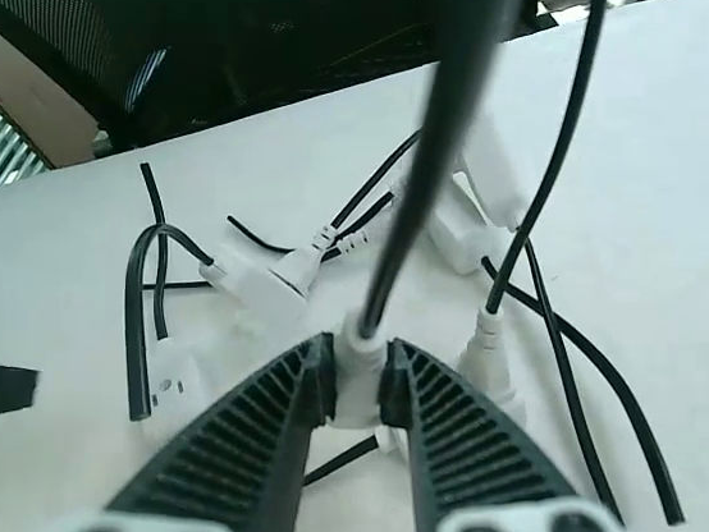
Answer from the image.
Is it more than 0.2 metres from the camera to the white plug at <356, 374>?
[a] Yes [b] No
b
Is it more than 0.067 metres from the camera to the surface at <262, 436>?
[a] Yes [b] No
a
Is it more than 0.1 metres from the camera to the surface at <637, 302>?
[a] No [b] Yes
b
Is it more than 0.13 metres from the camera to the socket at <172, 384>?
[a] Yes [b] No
a
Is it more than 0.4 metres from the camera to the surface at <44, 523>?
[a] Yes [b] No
b
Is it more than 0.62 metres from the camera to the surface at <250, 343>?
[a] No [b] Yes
a
